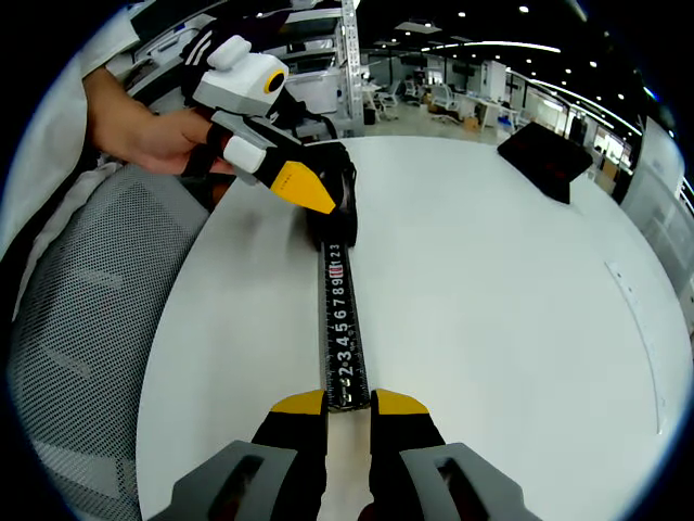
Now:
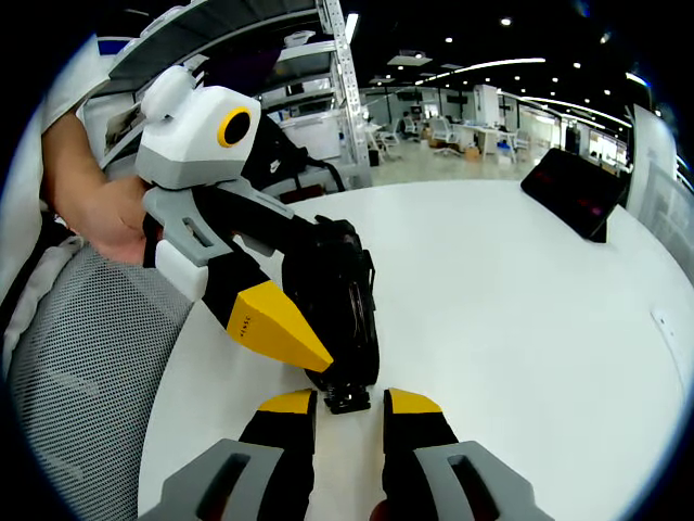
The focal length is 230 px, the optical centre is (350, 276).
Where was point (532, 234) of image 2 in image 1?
[496, 185]
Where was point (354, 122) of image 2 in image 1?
[352, 81]
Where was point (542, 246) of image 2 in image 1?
[502, 194]
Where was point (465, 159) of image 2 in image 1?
[463, 127]
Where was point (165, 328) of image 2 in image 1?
[180, 240]
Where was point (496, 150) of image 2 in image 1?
[496, 124]
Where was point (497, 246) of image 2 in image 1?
[459, 187]
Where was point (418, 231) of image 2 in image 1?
[395, 171]
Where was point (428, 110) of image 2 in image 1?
[432, 76]
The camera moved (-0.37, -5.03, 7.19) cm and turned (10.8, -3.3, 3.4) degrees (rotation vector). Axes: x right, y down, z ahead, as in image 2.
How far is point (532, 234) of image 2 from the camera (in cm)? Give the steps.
Match in image 1: (496, 185)
Lens distortion: too large to triangulate
Depth by eye: about 25.1 cm
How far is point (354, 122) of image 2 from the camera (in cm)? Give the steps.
Match in image 1: (352, 81)
Lens distortion: too large to triangulate
Depth by eye: about 69.5 cm
